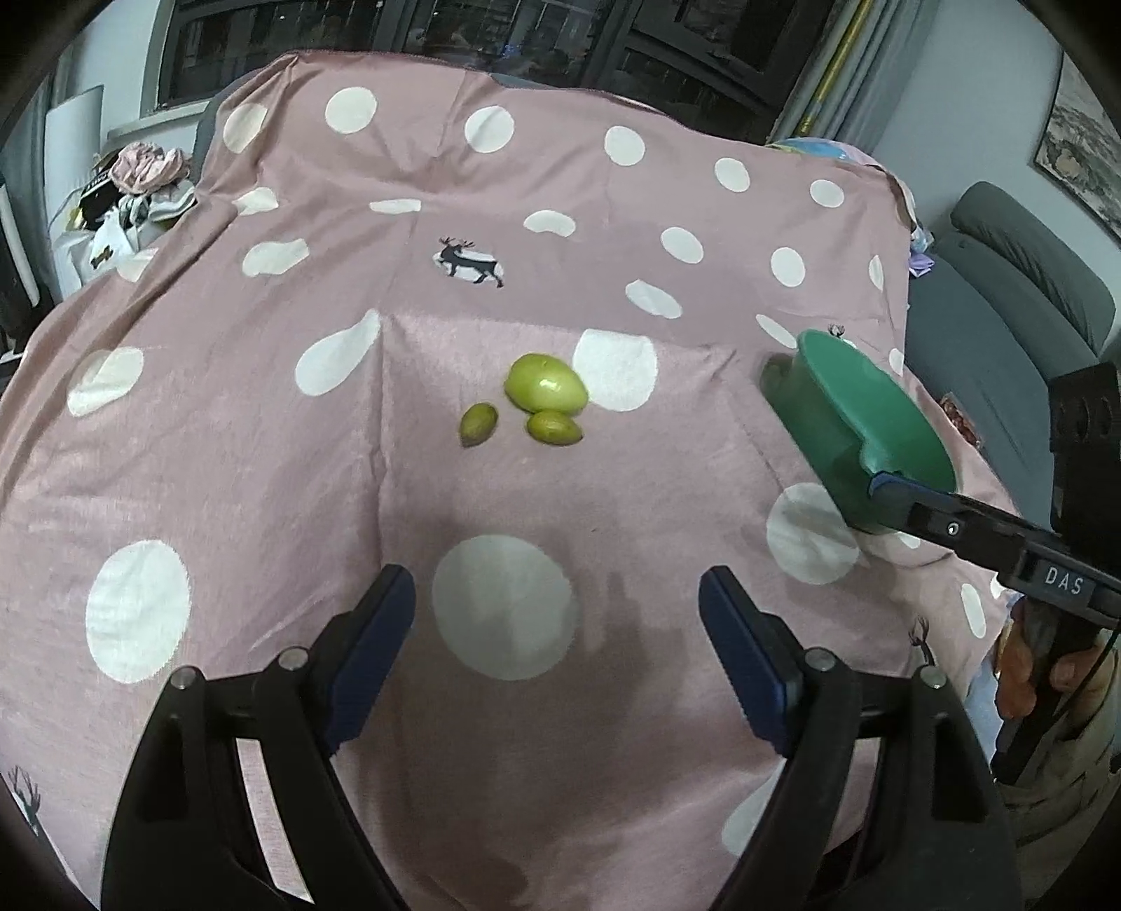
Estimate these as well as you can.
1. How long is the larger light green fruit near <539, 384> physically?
approx. 5 cm
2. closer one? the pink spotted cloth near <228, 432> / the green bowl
the pink spotted cloth
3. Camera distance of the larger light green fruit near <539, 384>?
approx. 25 cm
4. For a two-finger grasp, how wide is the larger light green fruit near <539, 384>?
approx. 3 cm
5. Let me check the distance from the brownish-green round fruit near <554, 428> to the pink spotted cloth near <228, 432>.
approx. 19 cm
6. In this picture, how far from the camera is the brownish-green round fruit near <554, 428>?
approx. 24 cm
